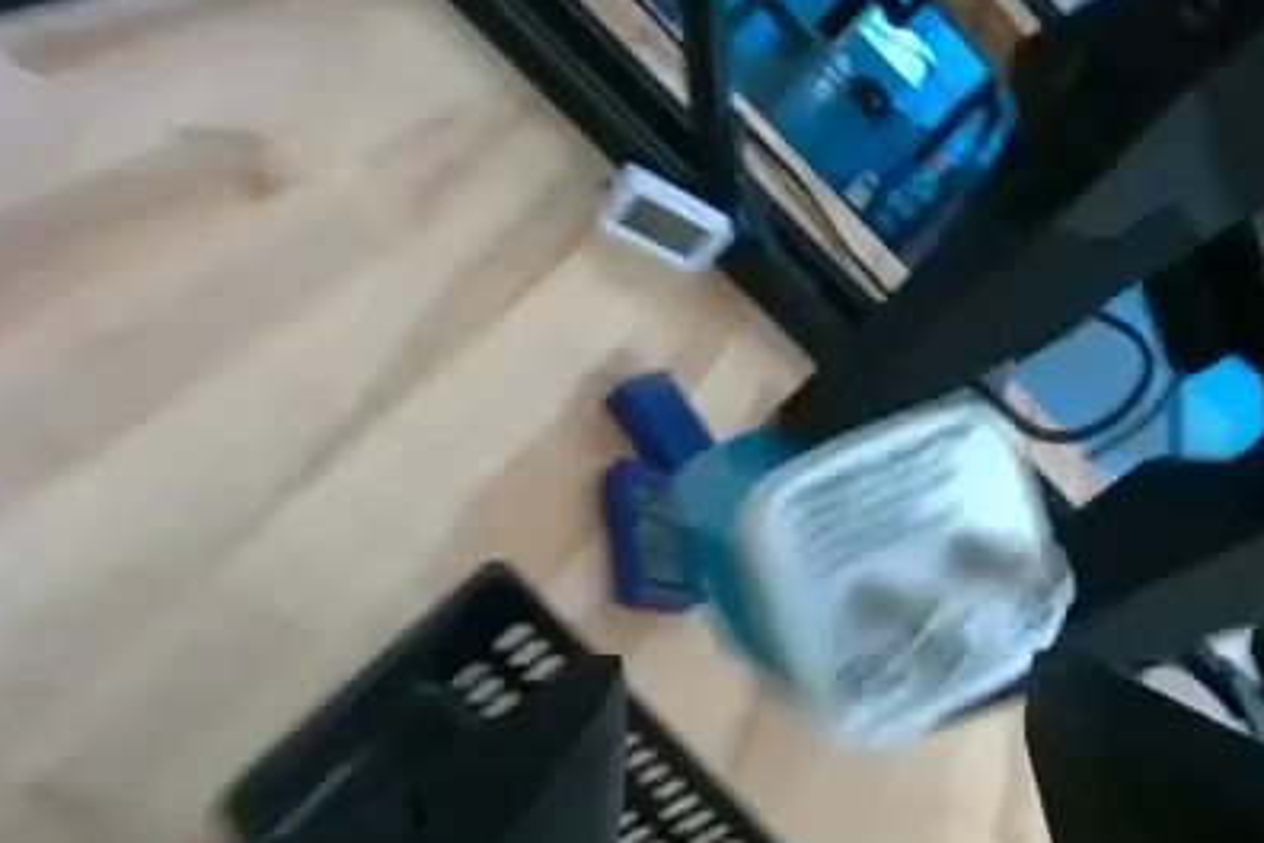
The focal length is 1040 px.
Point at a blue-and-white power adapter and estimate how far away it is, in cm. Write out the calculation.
Position in the image: (665, 221)
Endpoints: (612, 195), (723, 250)
Size in pixels = √((723 − 612)² + (250 − 195)²) = 124 px
True size ≈ 6.6 cm
Distance = focal length × true size ÷ size in pixels = 1040 × 6.6 ÷ 124 = 55.4 cm
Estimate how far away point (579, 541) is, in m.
0.417
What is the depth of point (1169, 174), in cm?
11.8
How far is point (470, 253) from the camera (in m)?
0.460
